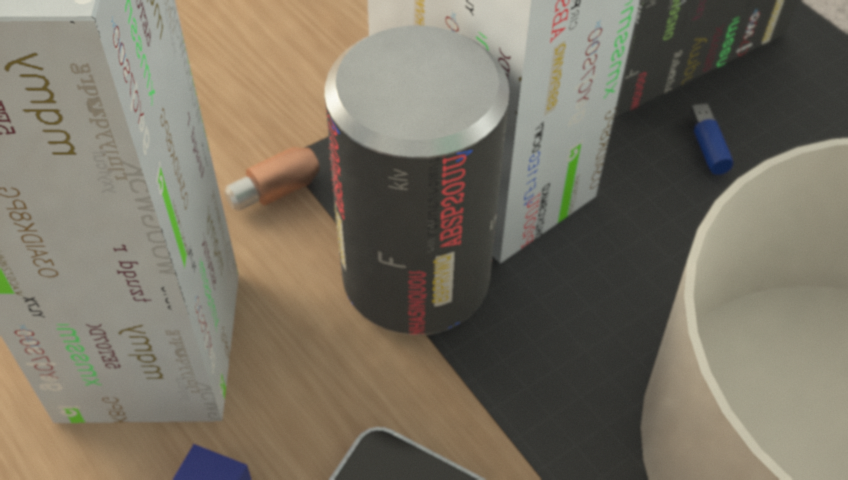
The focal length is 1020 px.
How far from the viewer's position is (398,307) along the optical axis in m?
0.420

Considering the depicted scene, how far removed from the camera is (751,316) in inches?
17.48

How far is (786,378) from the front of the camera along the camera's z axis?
1.396 ft

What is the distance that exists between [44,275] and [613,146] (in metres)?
0.287

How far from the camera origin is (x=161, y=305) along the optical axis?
1.142 feet

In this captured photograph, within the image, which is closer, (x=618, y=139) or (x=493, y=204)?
(x=493, y=204)

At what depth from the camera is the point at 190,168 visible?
358 millimetres

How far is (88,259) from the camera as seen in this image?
1.071ft

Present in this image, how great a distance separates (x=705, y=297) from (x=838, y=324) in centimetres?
6.5

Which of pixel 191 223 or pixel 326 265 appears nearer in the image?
pixel 191 223

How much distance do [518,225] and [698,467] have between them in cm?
14.4

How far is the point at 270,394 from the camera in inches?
16.71

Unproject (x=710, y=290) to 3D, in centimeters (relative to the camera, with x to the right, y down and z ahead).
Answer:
(11.9, 2.1, 42.5)

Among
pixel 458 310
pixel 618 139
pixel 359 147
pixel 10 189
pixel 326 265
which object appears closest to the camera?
pixel 10 189

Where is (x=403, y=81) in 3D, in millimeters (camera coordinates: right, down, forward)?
(-7, -56, 362)

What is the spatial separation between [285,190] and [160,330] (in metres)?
0.132

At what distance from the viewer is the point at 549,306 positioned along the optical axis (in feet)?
1.479
